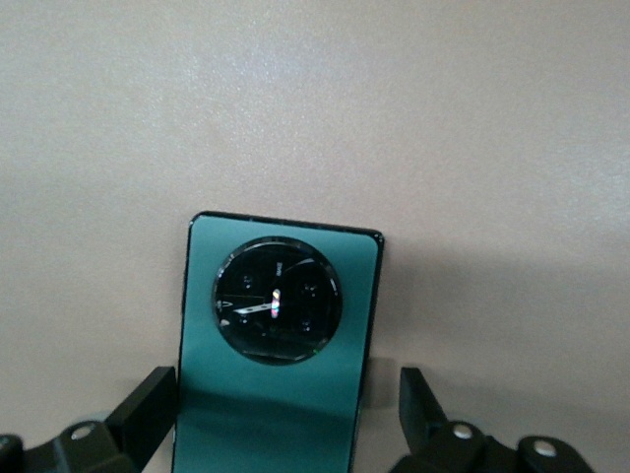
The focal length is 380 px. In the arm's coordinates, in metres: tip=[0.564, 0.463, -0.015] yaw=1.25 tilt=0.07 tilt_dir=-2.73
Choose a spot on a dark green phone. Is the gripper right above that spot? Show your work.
Dark green phone: pixel (281, 291)
Spot straight below the gripper: (292, 376)
Gap right in the picture ≈ -0.002 m
Gap up in the picture ≈ 0.043 m
Picture right, in the arm's axes = (cos(yaw), sin(yaw)) = (cos(1.25), sin(1.25)) = (0.315, 0.949)
Picture up, in the arm's axes = (-sin(yaw), cos(yaw)) = (-0.949, 0.315)
Move = gap right · picture right + gap up · picture up = -0.002 · (0.315, 0.949) + 0.043 · (-0.949, 0.315) = (-0.041, 0.012) m
New position = tip + move = (0.564, 0.463) + (-0.041, 0.012) = (0.523, 0.475) m
Distance to move = √((-0.041)² + 0.012²) = 0.043 m
Lined up (within 0.02 m)? 0.043 ≥ 0.02, so no
